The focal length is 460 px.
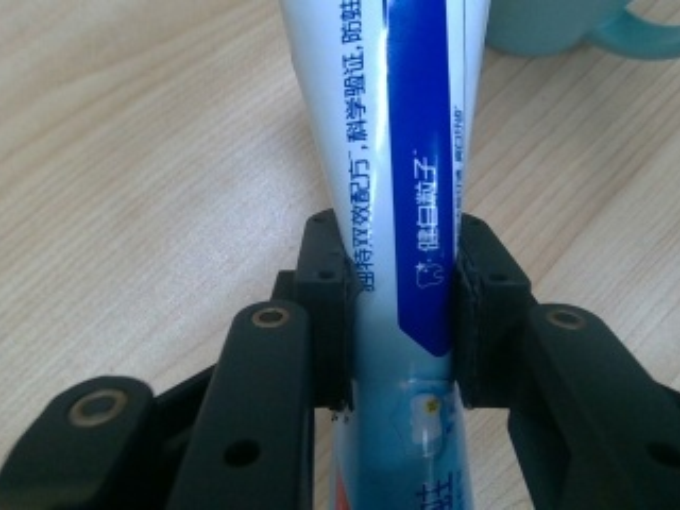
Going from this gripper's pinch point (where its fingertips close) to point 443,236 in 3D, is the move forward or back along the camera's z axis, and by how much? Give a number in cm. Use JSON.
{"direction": "back", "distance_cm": 2.6}

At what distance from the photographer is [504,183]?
182 mm

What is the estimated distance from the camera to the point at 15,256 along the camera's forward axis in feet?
0.563

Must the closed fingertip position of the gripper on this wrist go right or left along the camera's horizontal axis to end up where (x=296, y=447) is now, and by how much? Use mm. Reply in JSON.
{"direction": "left", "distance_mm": 20}

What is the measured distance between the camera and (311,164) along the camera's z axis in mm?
180

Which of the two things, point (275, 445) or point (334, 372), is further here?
point (334, 372)

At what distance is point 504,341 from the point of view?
0.080 metres

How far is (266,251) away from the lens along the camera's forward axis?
17.5 centimetres

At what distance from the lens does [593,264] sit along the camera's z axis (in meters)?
0.179

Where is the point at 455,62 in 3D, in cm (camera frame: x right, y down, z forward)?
(2.0, -3.3, 7.9)

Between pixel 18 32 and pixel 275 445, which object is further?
pixel 18 32

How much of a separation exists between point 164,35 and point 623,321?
0.702 ft

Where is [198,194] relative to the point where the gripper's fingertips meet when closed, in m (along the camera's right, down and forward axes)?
(-0.069, -0.025, 0.066)

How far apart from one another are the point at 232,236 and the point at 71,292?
6.0 centimetres

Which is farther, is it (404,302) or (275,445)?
(404,302)

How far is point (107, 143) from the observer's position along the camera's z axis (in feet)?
0.582

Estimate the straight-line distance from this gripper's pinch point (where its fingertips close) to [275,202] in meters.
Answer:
0.081

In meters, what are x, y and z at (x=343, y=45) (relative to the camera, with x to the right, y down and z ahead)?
(0.001, -0.036, 0.079)

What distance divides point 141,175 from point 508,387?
151 millimetres

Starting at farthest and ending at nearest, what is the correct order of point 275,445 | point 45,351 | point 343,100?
point 45,351, point 343,100, point 275,445

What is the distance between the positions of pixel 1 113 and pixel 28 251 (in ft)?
0.175

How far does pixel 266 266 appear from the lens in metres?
0.175

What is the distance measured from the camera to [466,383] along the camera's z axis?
8.5 cm

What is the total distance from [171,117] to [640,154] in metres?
0.191

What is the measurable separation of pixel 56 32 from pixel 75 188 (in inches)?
2.43

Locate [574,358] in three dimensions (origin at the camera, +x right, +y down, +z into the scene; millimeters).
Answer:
(34, 15, 64)

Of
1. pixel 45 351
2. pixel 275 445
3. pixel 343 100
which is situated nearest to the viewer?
pixel 275 445
